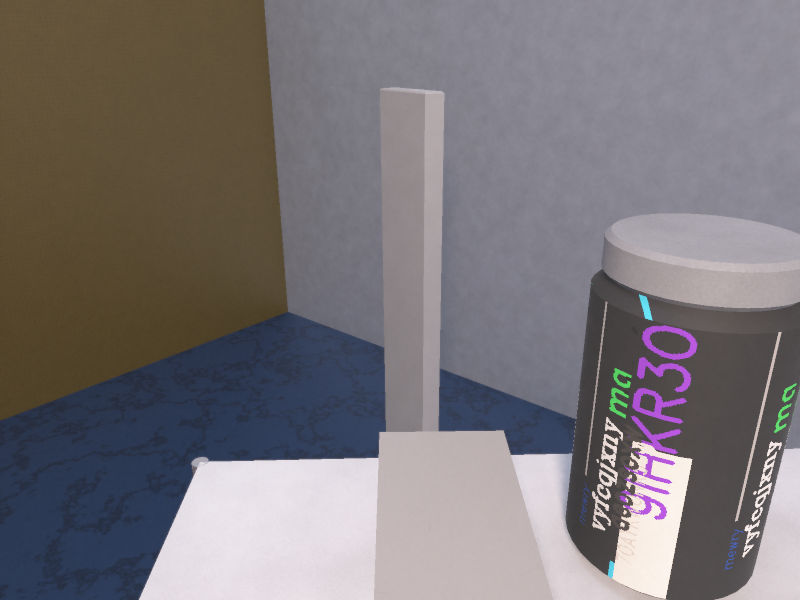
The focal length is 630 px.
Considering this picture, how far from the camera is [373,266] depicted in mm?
3548

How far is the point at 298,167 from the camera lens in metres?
3.727

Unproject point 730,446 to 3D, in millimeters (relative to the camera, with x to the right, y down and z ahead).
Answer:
(104, 46, 199)

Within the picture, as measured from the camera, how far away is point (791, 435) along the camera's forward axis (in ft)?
7.699

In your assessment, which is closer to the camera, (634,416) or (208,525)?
(634,416)

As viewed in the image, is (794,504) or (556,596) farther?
(794,504)

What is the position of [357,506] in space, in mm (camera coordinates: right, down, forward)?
(-19, 91, 280)

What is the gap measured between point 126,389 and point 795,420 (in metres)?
2.995

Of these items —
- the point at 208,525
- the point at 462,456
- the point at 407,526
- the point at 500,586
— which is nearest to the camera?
the point at 500,586

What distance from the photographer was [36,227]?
2.897 meters

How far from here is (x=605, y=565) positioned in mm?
234

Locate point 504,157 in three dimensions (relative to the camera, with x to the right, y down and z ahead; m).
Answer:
(0.463, -0.632, 2.807)

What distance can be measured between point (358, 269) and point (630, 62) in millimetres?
1831

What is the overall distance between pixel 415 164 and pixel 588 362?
1.236m

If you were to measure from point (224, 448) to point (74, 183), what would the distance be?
1438 millimetres

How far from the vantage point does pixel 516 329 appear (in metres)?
3.028

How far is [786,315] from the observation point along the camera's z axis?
0.622 ft

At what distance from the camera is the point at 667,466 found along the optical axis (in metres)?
0.207

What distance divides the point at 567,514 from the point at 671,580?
0.153 ft

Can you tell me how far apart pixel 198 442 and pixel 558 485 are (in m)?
2.735

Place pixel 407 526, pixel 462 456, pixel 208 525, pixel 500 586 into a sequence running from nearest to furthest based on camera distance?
pixel 500 586
pixel 407 526
pixel 462 456
pixel 208 525

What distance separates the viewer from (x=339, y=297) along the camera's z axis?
381.6 centimetres

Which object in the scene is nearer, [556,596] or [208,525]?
[556,596]
